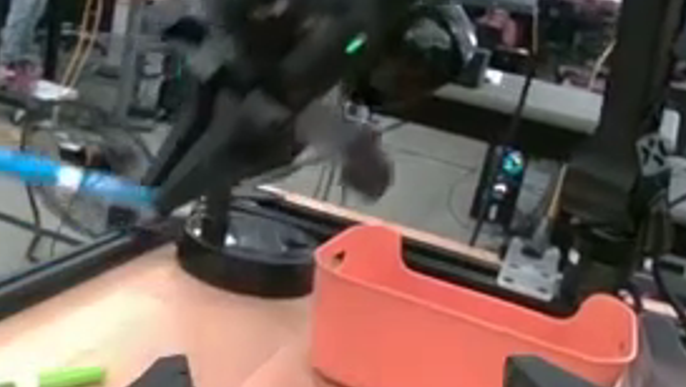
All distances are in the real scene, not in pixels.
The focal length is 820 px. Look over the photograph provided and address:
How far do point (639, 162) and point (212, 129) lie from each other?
396 millimetres

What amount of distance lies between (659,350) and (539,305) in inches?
6.44

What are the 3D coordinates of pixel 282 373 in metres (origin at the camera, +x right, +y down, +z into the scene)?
(-0.041, 0.119, 0.533)

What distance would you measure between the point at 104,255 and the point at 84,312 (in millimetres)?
90

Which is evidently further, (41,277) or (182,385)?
(41,277)

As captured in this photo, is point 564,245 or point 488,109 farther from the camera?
point 488,109

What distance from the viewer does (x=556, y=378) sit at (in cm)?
9.8

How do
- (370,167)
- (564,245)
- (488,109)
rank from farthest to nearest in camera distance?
(488,109)
(564,245)
(370,167)

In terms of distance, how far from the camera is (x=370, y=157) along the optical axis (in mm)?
408

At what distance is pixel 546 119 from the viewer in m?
1.123

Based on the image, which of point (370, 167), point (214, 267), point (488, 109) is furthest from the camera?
point (488, 109)

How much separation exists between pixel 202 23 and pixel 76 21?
15.612 feet

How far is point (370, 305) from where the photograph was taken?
1.644 feet

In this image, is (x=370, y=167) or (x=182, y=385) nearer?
(x=182, y=385)

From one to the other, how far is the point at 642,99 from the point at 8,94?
15.564ft

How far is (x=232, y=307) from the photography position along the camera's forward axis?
61.3 centimetres

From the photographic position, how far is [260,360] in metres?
0.542

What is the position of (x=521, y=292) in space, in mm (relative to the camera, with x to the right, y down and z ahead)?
(157, 90, 742)

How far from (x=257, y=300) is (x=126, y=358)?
158mm

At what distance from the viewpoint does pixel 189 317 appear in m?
0.581

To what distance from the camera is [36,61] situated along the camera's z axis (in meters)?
4.886

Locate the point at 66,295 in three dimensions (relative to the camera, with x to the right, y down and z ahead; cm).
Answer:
(-19.8, 7.3, 56.3)

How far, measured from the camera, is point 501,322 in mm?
604
